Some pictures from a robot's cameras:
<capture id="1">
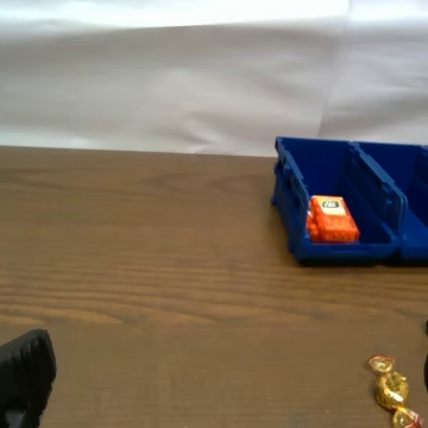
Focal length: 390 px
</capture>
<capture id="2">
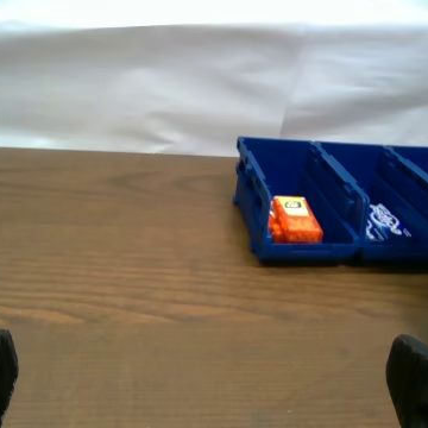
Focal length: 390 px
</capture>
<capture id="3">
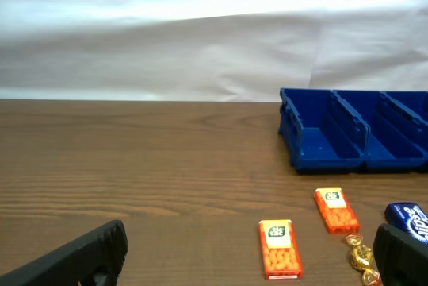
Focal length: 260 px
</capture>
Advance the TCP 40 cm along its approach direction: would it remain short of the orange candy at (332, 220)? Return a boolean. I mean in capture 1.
false
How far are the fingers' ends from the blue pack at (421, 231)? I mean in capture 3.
about 27.2 cm
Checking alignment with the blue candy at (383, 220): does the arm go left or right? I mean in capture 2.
right
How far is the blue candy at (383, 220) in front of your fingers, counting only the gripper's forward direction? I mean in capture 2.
about 32.7 cm
